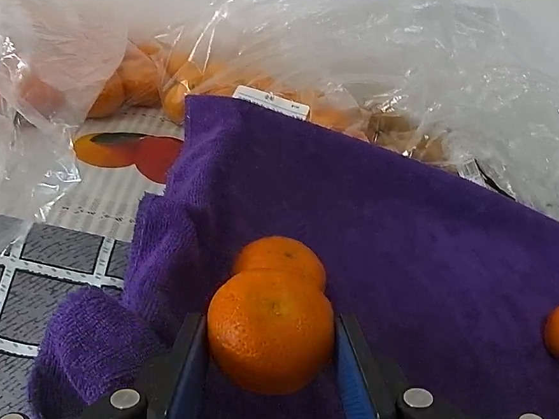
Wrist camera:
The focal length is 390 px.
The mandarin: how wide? Around 3.7 centimeters, I'd say.
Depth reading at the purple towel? It's about 25.3 centimeters away.
